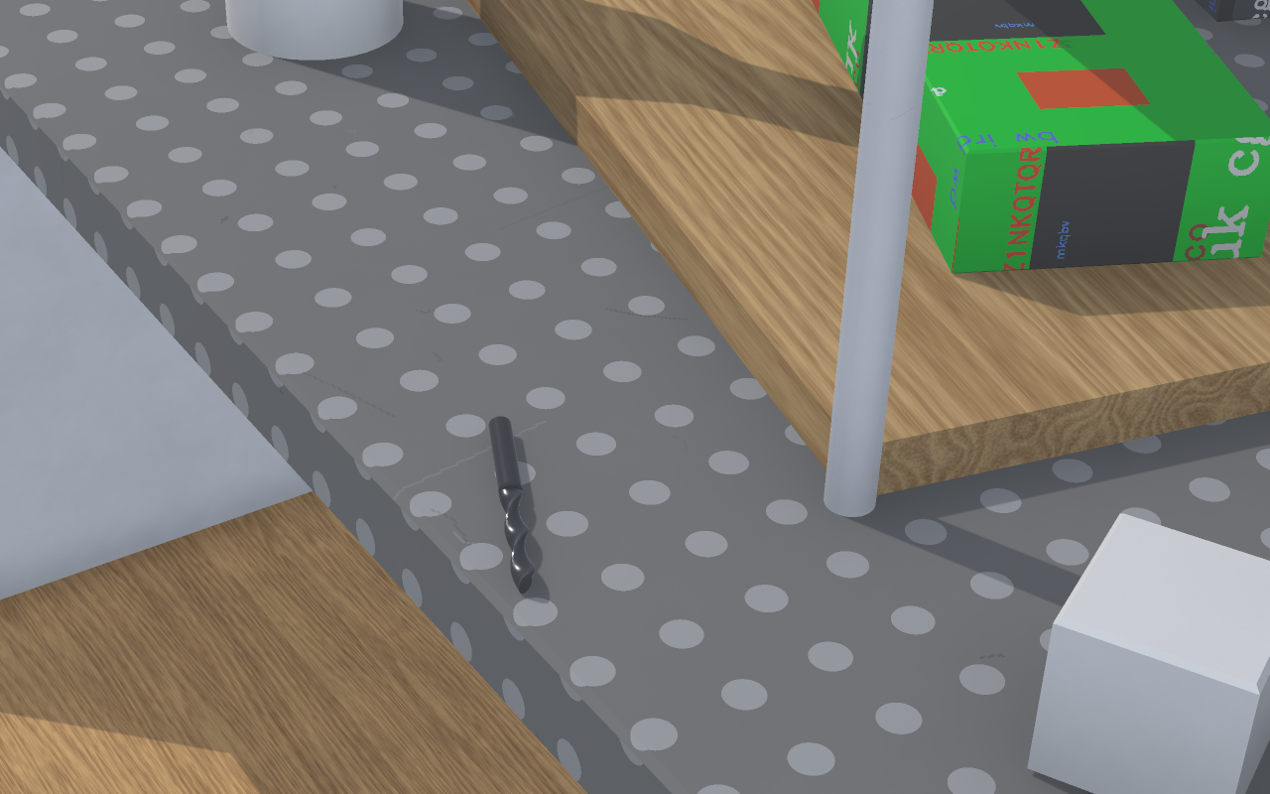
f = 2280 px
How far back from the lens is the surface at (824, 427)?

about 57.2 centimetres

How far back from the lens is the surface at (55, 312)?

about 148.9 centimetres

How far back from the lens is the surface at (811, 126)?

about 69.5 centimetres

